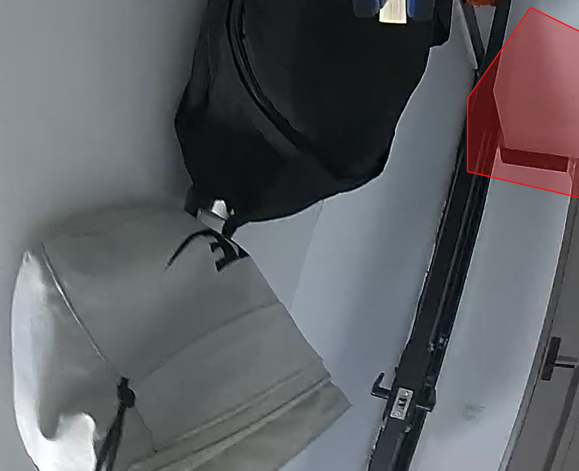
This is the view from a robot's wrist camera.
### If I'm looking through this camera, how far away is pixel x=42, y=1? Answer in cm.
26.6

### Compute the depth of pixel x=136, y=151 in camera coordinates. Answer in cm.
38.0

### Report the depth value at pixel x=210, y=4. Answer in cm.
33.9

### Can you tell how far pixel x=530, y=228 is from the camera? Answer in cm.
205.1

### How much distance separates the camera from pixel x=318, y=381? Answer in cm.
29.4

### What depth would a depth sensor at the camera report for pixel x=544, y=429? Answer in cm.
187.3

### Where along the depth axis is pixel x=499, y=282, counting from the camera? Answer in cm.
208.2

